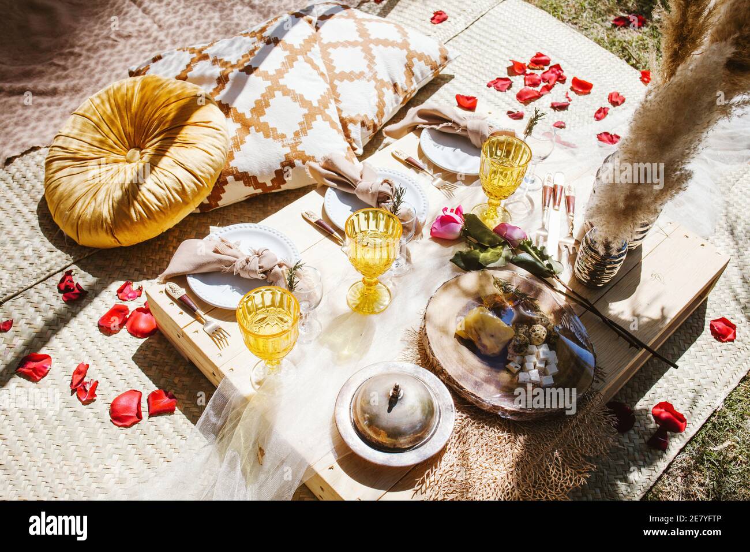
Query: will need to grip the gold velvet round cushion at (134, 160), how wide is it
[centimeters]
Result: Something like 38.9 cm.
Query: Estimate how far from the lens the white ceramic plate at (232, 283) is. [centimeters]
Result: It's about 129.0 cm away.
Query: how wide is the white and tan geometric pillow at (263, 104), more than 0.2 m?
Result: yep
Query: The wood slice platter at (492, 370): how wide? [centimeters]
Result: Just about 27.0 cm.
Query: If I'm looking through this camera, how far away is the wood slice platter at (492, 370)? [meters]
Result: The depth is 1.177 m.
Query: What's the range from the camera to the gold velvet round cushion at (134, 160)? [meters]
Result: 1.575 m from the camera.
